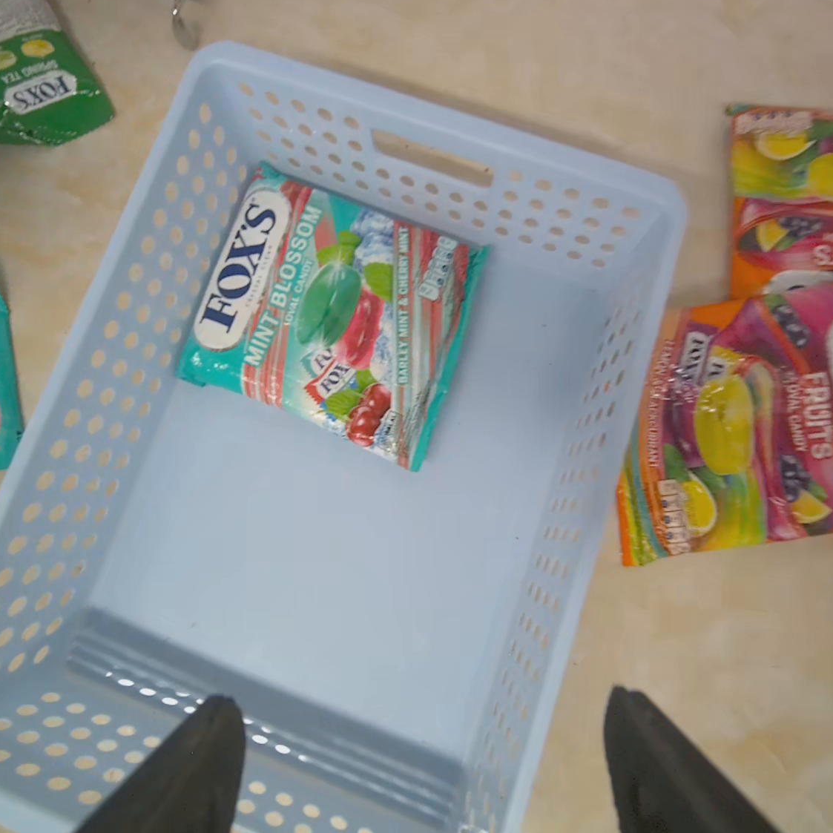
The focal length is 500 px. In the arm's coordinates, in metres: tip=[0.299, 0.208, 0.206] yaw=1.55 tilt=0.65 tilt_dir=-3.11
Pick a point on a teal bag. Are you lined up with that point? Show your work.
Teal bag: at (332, 314)
Spot straight below the gripper: (440, 579)
Gap right in the picture ≈ -0.062 m
Gap up in the picture ≈ 0.137 m
Picture right, in the arm's axes = (cos(yaw), sin(yaw)) = (cos(1.55), sin(1.55)) = (0.021, 1.000)
Picture up, in the arm's axes = (-sin(yaw), cos(yaw)) = (-1.000, 0.021)
Move = gap right * picture right + gap up * picture up = -0.062 * (0.021, 1.000) + 0.137 * (-1.000, 0.021) = (-0.138, -0.059) m
Target = tip + move = (0.299, 0.208) + (-0.138, -0.059) = (0.161, 0.149) m
Length of the move = sqrt((-0.138)^2 + (-0.059)^2) = 0.150 m
Lined up (within 0.02 m)? 0.150 >= 0.02, so no
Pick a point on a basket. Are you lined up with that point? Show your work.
Basket: at (262, 561)
Spot straight below the gripper: (440, 579)
Gap right in the picture ≈ -0.102 m
Gap up in the picture ≈ 0.008 m
Picture right, in the arm's axes = (cos(yaw), sin(yaw)) = (cos(1.55), sin(1.55)) = (0.021, 1.000)
Picture up, in the arm's axes = (-sin(yaw), cos(yaw)) = (-1.000, 0.021)
Move = gap right * picture right + gap up * picture up = -0.102 * (0.021, 1.000) + 0.008 * (-1.000, 0.021) = (-0.010, -0.102) m
Target = tip + move = (0.299, 0.208) + (-0.010, -0.102) = (0.289, 0.106) m
Length of the move = sqrt((-0.010)^2 + (-0.102)^2) = 0.102 m
Lined up (within 0.02 m)? 0.102 >= 0.02, so no
